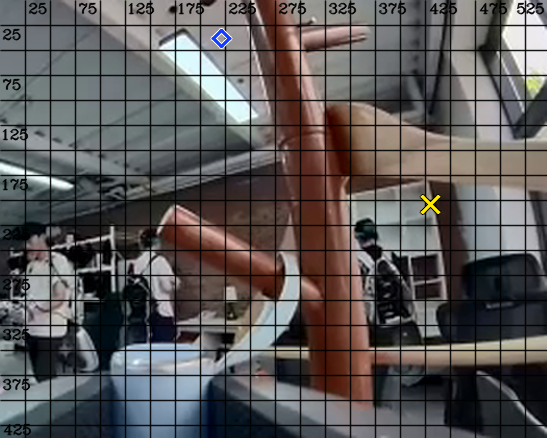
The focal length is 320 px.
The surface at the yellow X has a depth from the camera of 3.16 m.
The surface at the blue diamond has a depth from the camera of 2.22 m.
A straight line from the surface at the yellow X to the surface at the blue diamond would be 2.42 m long.
